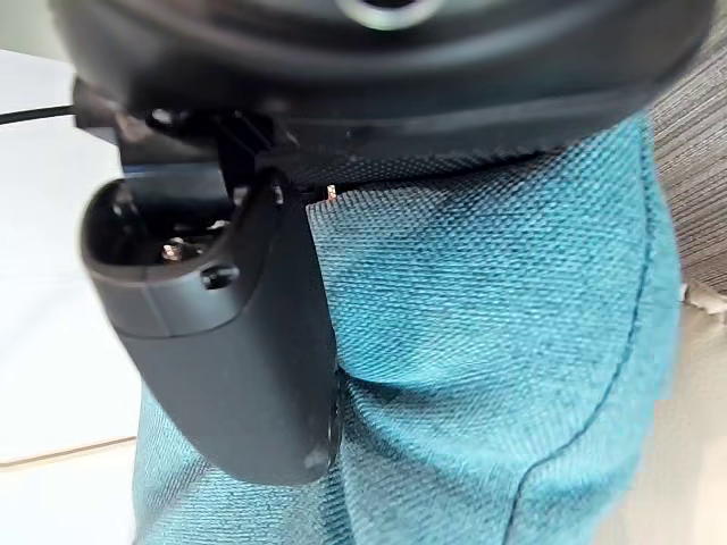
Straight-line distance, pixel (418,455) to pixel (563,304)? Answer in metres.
0.045 metres

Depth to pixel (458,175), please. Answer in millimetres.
66 millimetres

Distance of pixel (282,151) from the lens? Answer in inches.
2.5 inches

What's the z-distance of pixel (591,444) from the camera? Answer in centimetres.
7.4 centimetres

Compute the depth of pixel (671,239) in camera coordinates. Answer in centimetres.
6.6 centimetres

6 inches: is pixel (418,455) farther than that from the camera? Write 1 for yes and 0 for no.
0

